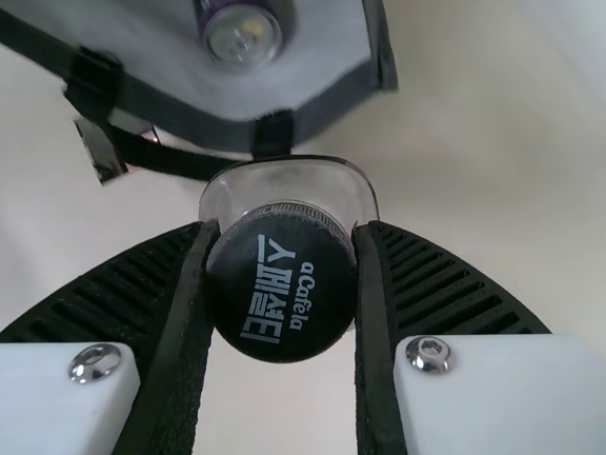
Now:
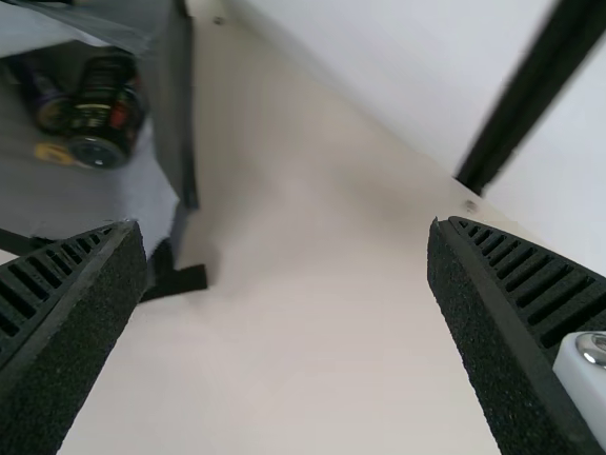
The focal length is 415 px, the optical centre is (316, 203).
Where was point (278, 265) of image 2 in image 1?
[393, 189]
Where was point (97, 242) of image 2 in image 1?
on the gripper
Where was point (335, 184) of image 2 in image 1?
[481, 111]
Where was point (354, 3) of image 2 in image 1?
out of view
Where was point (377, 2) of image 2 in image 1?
out of view
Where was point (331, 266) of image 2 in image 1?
[455, 208]
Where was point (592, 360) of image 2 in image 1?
on the gripper
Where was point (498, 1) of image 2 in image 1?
out of view
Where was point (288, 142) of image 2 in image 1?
[437, 43]
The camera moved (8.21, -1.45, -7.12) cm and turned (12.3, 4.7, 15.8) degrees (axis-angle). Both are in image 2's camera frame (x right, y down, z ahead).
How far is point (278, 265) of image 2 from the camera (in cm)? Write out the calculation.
In image 1: (393, 189)
Lens distortion: small
Corrected for the turn = (393, 189) rotated by (-12.3, -4.7, -15.8) degrees = (365, 262)
Disparity in x = 365 - 278 = 87 px
Pixels from centre = 365 - 316 = 49 px
Depth = (focal length * move right - pixels from centre * move ahead) / disparity = (415 * 8.21 - 49 * (-7.12)) / 87 = (3407.15 - (-348.88)) / 87 = 3756.03 / 87 = 43.2 cm
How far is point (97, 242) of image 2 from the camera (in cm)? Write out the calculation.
In image 1: it moves with the camera, so can't triangulate
Depth: about 10.2 cm
